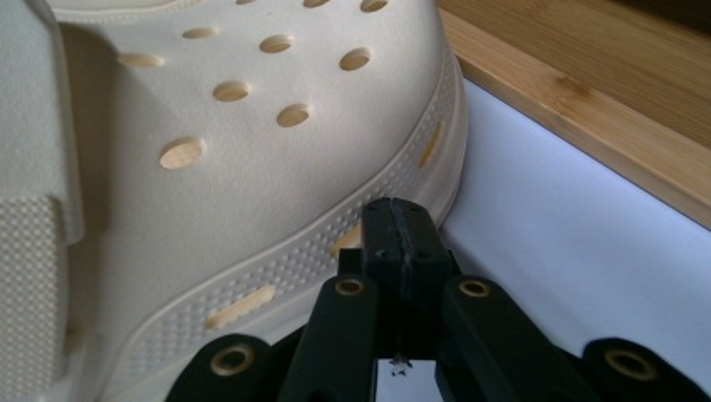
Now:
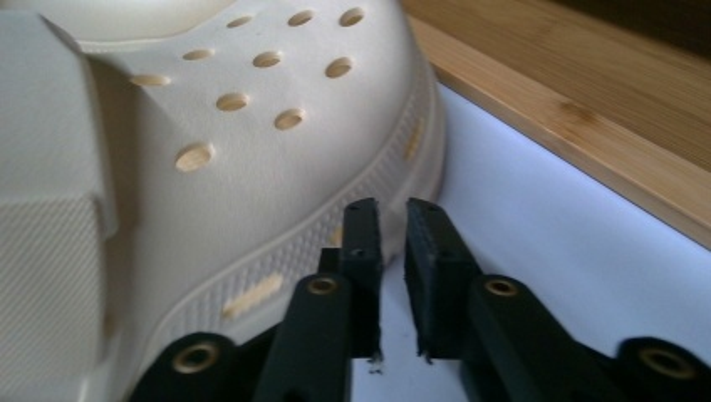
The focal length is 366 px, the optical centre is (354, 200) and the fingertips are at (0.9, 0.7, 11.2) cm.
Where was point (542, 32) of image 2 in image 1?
[539, 7]
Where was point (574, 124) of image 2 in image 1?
[569, 99]
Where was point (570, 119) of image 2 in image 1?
[565, 94]
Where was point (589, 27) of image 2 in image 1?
[587, 2]
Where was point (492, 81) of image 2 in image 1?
[487, 56]
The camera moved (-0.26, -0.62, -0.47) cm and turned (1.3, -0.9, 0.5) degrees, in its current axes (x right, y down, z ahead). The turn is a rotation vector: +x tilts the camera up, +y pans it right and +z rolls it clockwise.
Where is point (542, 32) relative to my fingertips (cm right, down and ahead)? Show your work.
Match in image 1: (539, 7)
Lens distortion: small
Without the rotation = (539, 7) rotated by (-1.3, 0.9, -0.5) degrees = (542, 14)
Parallax in y = 14 - 32 = -18 px
Pixels from centre = 14 - 200 = -186 px
Depth = (focal length * move down - pixels from centre * move ahead) / parallax = (366 * (-0.62) - (-186) * (-0.47)) / (-18) = (-226.92 - 87.42) / (-18) = -314.34 / (-18) = 17.5 cm
Right of the camera = (x - centre x) * depth / focal length = (542 - 354) * 17.5 / 366 = 9.0 cm
Down from the camera = (y - centre y) * depth / focal length = (32 - 200) * 17.5 / 366 = -8.0 cm
From the fingertips = (right, down, depth) - fingertips = (9.0, -8.0, 17.5) - (0.9, 0.7, 11.2) = (8.1, -8.7, 6.3) cm
Between the fingers? no
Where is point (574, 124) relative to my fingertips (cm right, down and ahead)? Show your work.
Match in image 1: (569, 99)
Lens distortion: small
Without the rotation = (569, 99) rotated by (-1.3, 0.9, -0.5) degrees = (575, 105)
Parallax in y = 105 - 124 = -19 px
Pixels from centre = 105 - 200 = -95 px
Depth = (focal length * move down - pixels from centre * move ahead) / parallax = (366 * (-0.62) - (-95) * (-0.47)) / (-19) = (-226.92 - 44.65) / (-19) = -271.57 / (-19) = 14.3 cm
Right of the camera = (x - centre x) * depth / focal length = (574 - 354) * 14.3 / 366 = 8.6 cm
Down from the camera = (y - centre y) * depth / focal length = (124 - 200) * 14.3 / 366 = -3.0 cm
From the fingertips = (right, down, depth) - fingertips = (8.6, -3.0, 14.3) - (0.9, 0.7, 11.2) = (7.7, -3.7, 3.1) cm
Between the fingers? no
